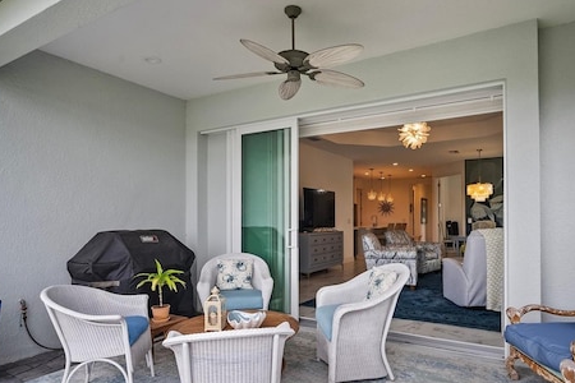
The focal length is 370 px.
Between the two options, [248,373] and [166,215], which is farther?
[166,215]

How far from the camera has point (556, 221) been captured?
313 centimetres

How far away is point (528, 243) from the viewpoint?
3.03 m

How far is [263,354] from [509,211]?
257 cm

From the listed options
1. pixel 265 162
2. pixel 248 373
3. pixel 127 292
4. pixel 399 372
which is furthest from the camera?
pixel 265 162

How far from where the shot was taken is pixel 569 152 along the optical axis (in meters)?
3.13

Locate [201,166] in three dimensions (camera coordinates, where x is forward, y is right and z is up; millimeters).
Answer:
(5392, -1210, 334)

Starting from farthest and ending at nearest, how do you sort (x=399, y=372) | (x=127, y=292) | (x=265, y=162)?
(x=265, y=162)
(x=127, y=292)
(x=399, y=372)

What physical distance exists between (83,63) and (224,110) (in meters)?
1.61

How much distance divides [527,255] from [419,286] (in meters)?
3.59

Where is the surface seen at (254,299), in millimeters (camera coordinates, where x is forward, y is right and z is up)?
(3764, -328, -1124)

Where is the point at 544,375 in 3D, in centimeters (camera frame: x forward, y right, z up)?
(226, 172, -123)

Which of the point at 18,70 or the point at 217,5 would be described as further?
the point at 18,70

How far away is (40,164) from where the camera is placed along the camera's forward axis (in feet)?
12.9

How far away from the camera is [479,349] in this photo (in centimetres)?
327

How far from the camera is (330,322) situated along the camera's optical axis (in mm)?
2910

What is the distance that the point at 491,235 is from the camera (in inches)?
180

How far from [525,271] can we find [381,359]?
148 cm

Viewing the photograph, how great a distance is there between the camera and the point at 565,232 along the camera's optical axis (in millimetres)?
3089

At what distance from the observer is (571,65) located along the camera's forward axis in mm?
3179

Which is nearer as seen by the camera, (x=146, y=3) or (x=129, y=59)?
(x=146, y=3)

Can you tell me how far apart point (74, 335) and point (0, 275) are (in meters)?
1.56

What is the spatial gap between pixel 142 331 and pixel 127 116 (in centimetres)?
290
